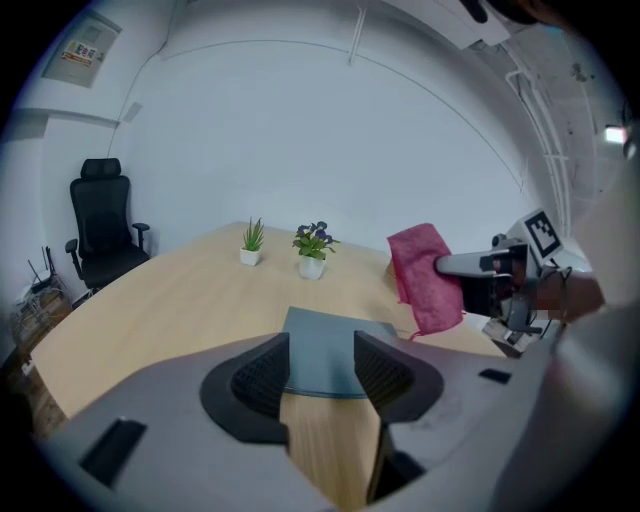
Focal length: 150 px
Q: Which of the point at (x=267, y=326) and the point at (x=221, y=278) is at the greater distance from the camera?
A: point at (x=221, y=278)
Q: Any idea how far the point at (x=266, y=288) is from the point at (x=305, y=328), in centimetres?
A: 15.0
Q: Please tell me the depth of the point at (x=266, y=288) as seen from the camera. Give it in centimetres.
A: 34.2
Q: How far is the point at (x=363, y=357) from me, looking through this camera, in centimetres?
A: 8.2
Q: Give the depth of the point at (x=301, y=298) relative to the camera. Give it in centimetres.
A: 33.8
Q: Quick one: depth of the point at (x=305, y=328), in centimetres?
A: 24.3
